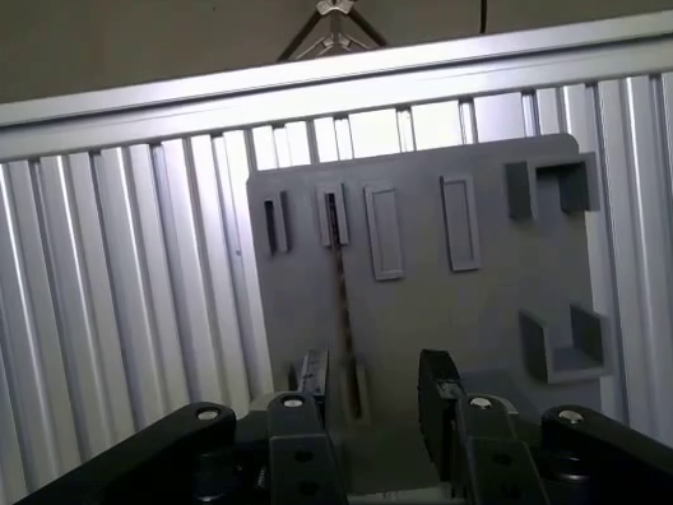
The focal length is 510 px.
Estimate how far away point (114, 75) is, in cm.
108.9
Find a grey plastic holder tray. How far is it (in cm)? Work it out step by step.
Location: (464, 239)
Opposite edges: (268, 338), (589, 297)
Apparent size = √((589 − 268)² + (338 − 297)²) = 324 px
Actual size ≈ 20.4 cm
Distance = focal length × actual size ÷ apparent size = 510 × 20.4 ÷ 324 = 32.1 cm
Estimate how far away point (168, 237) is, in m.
0.325
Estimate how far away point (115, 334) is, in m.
0.328
